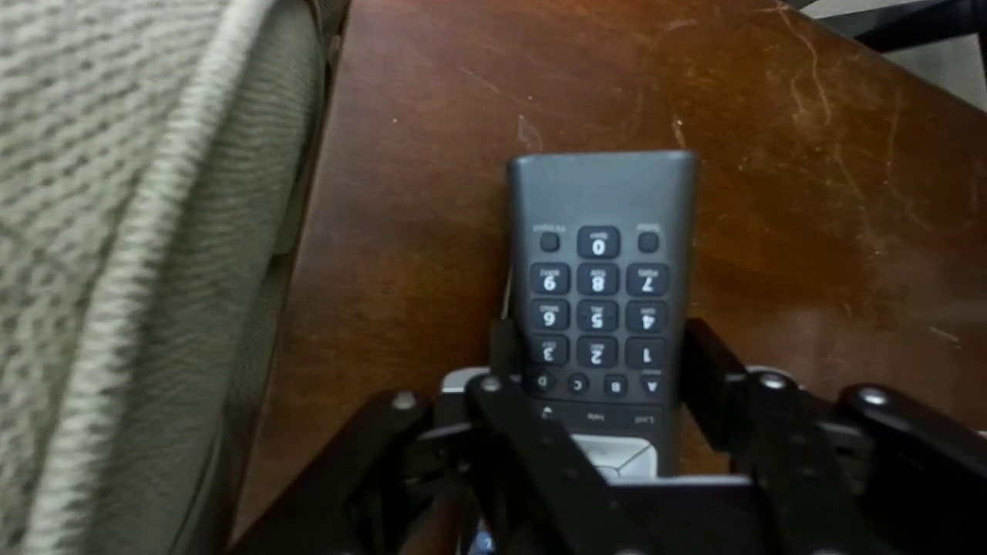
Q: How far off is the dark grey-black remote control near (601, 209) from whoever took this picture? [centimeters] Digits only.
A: 14.4
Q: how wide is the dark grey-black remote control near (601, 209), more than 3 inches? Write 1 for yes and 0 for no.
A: 0
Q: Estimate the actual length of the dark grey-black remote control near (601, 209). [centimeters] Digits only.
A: 7.4
